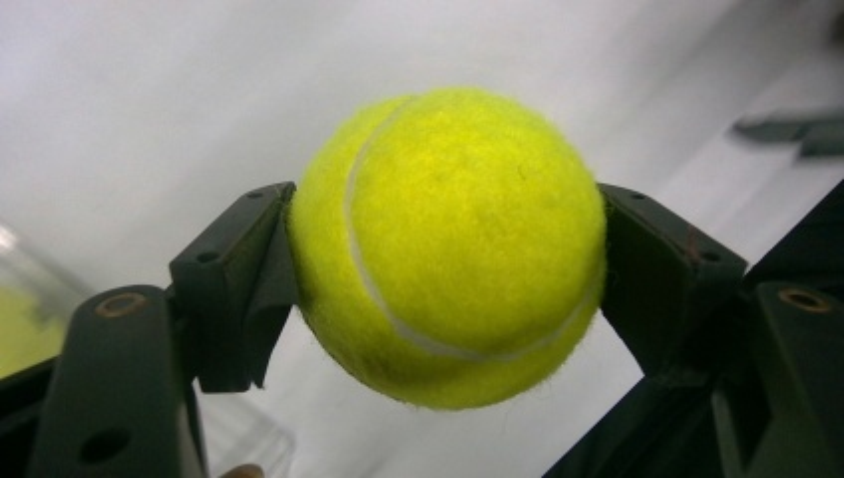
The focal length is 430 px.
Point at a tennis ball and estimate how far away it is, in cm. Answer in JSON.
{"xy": [446, 214], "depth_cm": 7.8}
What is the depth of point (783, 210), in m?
0.229
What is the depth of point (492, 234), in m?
0.078
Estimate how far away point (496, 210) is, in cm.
7.9
